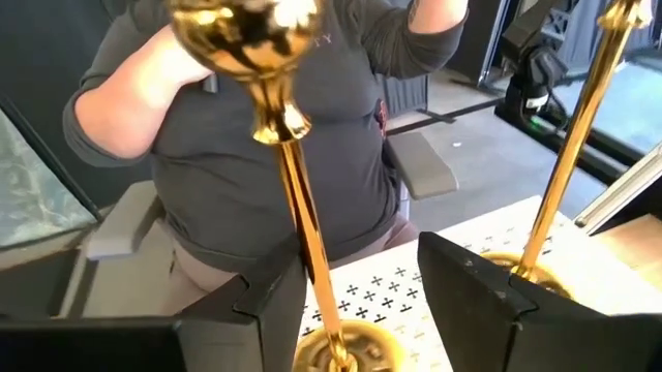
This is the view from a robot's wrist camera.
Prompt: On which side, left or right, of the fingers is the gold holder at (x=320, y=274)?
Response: left

